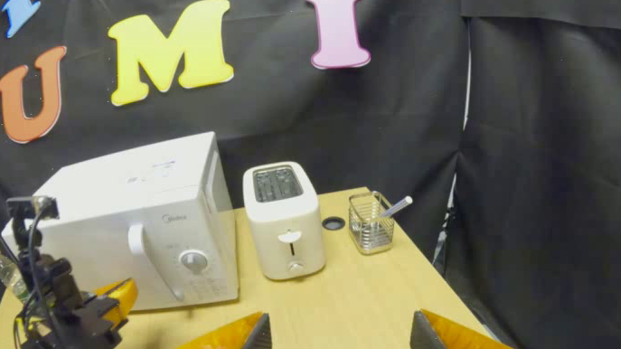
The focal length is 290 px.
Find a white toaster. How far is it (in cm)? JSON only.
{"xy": [281, 202], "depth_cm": 47.9}
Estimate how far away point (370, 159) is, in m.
0.887
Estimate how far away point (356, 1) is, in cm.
61.5
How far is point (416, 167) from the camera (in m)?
0.940
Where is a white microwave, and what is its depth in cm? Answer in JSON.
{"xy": [145, 224], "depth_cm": 33.3}
